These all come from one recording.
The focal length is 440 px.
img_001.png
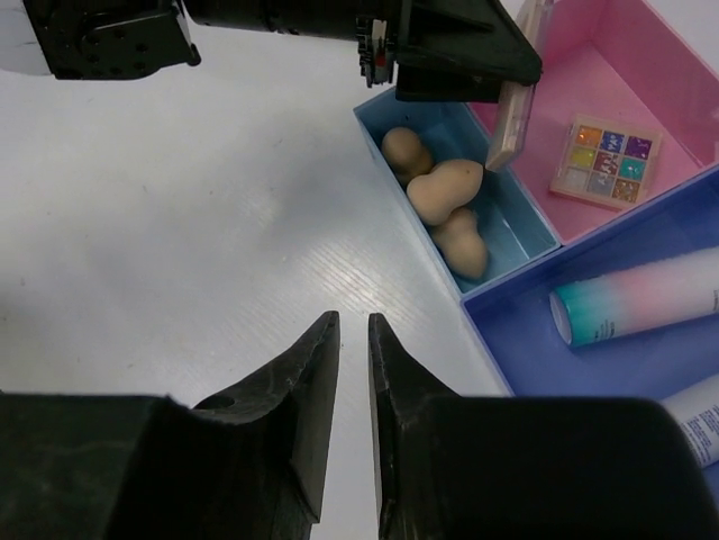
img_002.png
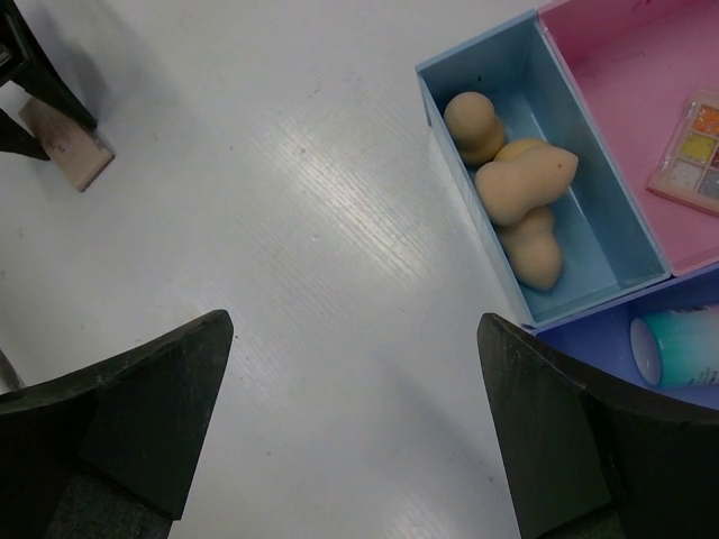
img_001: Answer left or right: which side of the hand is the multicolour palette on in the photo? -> right
